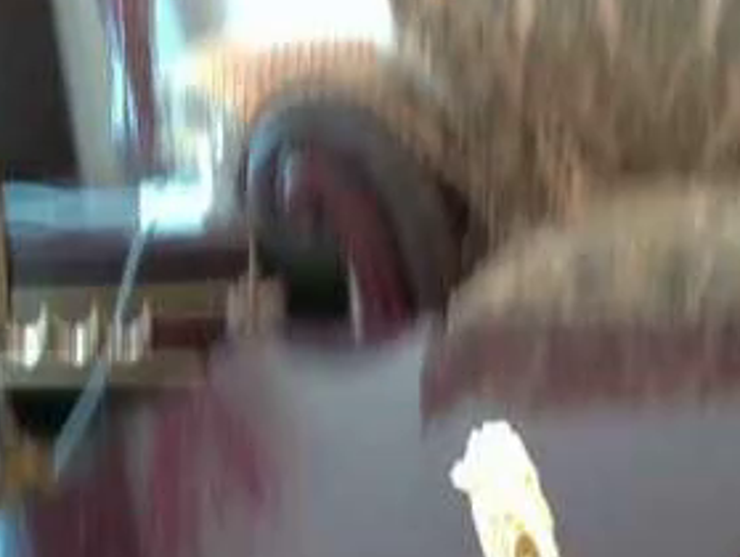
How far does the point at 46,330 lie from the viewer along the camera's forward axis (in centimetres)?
163.2

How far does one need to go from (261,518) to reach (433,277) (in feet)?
2.53

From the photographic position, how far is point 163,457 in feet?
2.08

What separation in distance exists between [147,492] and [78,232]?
1077 mm

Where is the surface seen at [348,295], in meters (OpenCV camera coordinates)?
(-0.029, 0.020, 1.321)

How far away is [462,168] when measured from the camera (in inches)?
51.12

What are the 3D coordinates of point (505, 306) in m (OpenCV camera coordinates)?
(0.186, 0.028, 1.169)

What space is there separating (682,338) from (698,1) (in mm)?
1066

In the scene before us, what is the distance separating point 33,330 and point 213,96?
46.3 cm

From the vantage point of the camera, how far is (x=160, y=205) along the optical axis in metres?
1.53

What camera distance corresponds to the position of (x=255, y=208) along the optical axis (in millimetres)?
1346

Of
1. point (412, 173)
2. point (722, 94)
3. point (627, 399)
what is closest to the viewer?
point (627, 399)

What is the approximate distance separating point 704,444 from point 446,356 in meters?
0.27

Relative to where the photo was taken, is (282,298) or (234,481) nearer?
(234,481)

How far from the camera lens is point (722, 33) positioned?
1.57 m

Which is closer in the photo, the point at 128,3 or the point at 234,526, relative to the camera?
the point at 234,526

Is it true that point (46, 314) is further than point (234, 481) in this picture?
Yes

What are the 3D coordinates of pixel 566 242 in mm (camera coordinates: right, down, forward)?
(283, -39, 1221)

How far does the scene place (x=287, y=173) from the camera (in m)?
1.30

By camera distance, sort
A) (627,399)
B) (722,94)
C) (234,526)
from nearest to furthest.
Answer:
(234,526) < (627,399) < (722,94)

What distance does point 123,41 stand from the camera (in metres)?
2.21

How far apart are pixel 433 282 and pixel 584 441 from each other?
73.2cm

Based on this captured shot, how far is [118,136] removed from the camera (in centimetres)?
224.8
